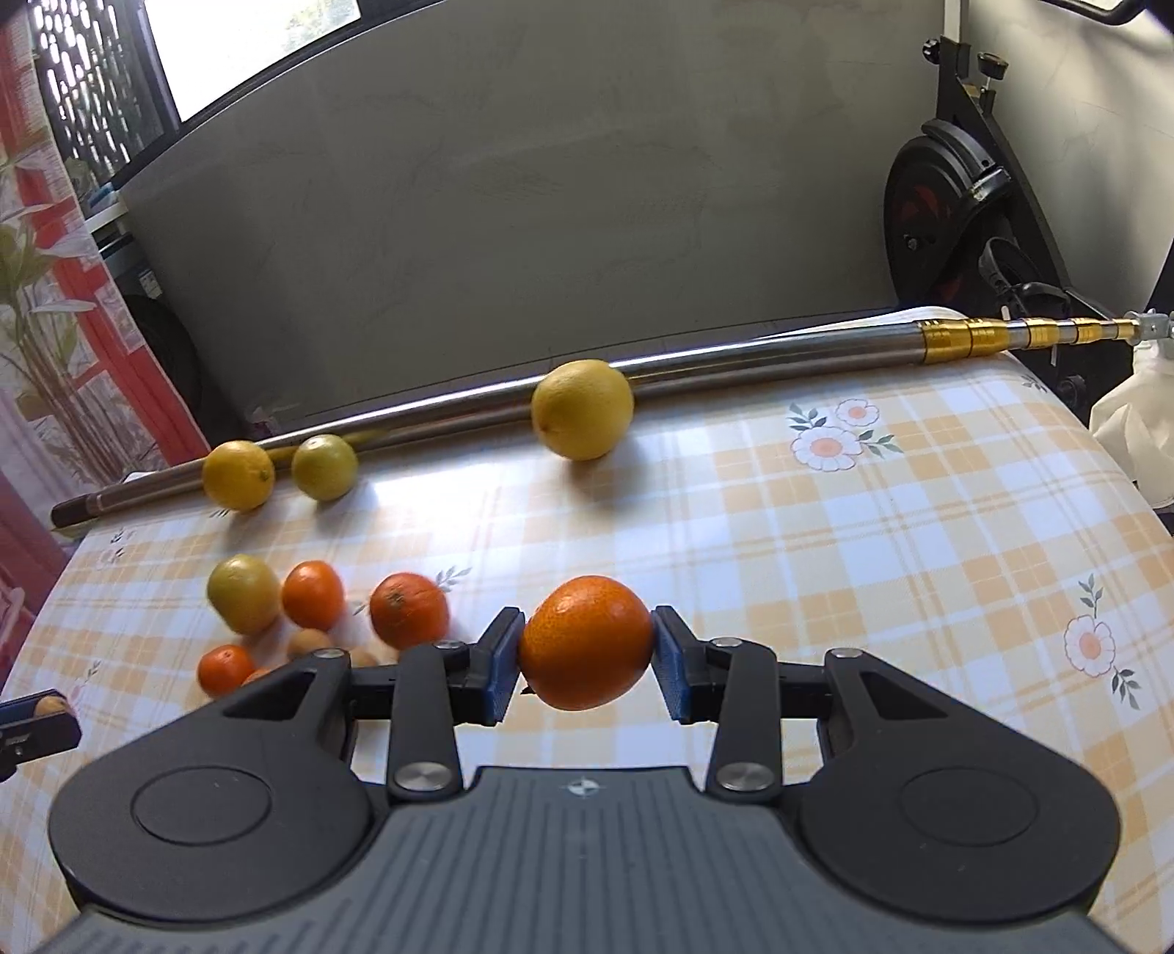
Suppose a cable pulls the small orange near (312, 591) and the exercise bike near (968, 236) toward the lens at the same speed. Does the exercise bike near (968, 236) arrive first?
no
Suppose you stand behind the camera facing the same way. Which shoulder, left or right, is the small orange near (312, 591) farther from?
right
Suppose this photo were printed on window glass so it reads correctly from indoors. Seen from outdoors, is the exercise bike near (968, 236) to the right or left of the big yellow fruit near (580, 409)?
left
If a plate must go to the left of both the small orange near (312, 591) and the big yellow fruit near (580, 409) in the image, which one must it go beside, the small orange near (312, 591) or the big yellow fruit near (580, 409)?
the small orange
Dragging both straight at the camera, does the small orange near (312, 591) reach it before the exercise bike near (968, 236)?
yes
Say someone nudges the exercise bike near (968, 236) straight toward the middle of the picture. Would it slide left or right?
left
